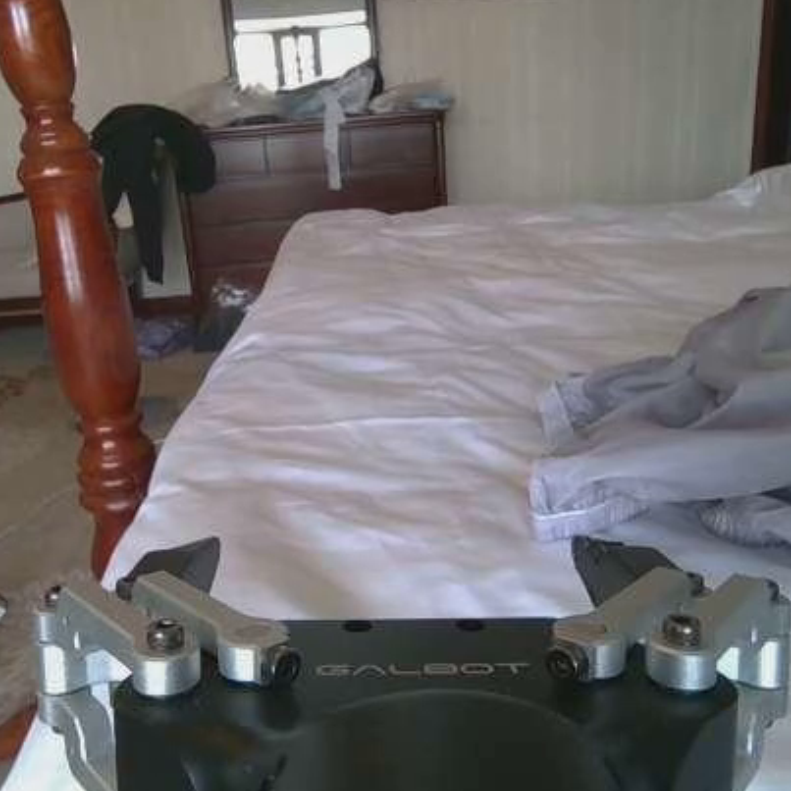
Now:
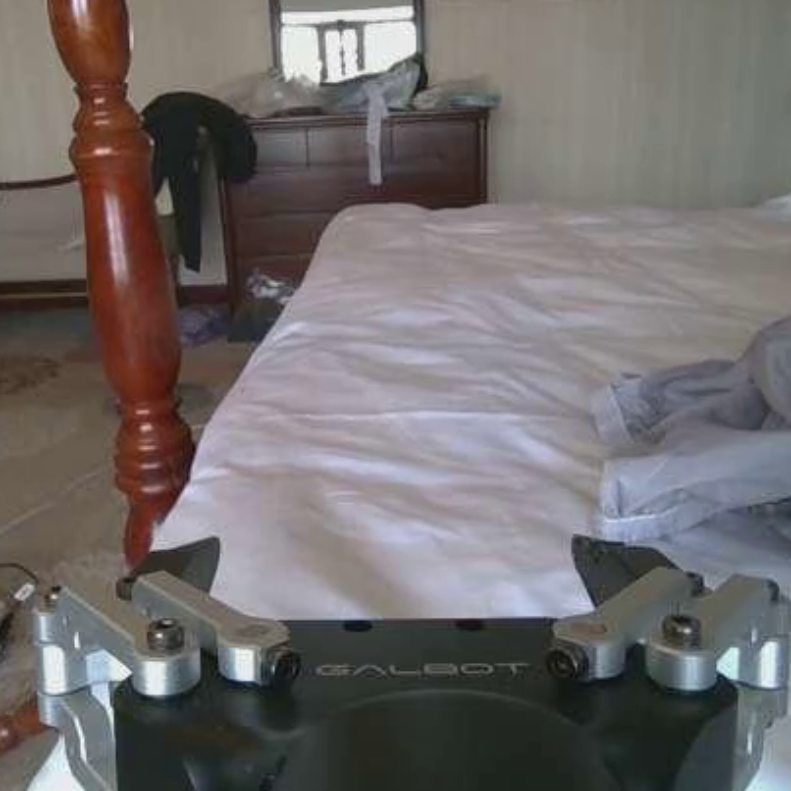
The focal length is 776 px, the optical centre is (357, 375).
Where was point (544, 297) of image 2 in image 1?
[497, 298]
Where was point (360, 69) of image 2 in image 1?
[316, 75]
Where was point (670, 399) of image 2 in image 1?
[613, 396]
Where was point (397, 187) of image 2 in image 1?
[356, 192]
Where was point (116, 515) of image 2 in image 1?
[84, 533]
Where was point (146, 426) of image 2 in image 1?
[108, 443]
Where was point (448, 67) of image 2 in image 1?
[402, 71]
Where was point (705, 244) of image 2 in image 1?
[655, 239]
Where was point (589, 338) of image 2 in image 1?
[540, 338]
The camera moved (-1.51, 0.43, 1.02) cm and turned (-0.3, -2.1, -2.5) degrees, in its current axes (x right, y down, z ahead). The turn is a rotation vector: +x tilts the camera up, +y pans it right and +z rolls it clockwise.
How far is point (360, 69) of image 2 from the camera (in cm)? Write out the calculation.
In image 1: (316, 75)
Lens distortion: small
Corrected for the turn = (316, 75) rotated by (0.3, 2.1, 2.5) degrees = (358, 70)
Shift in x = 358 - 360 = -2 px, too small to triangulate
Depth by eye: about 362.0 cm
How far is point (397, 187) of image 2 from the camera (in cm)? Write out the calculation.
In image 1: (356, 192)
Lens distortion: small
Corrected for the turn = (356, 192) rotated by (0.3, 2.1, 2.5) degrees = (393, 188)
Shift in x = 393 - 397 = -4 px, too small to triangulate
Depth by eye: about 334.3 cm
